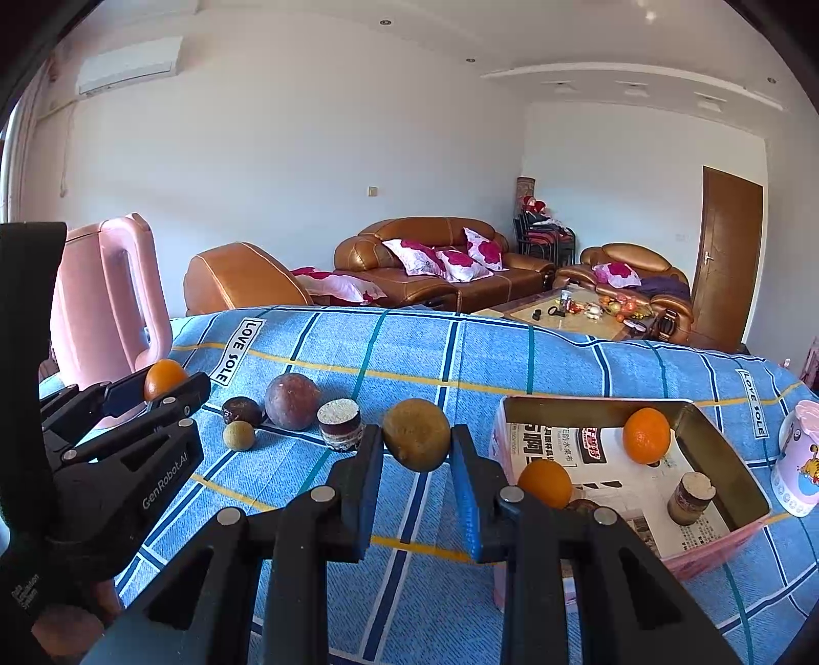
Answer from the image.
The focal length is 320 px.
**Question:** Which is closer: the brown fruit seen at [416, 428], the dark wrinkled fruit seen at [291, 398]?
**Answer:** That would be the brown fruit.

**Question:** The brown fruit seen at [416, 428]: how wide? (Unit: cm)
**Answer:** Roughly 2.5 cm.

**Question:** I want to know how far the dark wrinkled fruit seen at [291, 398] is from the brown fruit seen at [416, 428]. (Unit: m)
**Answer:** ~0.161 m

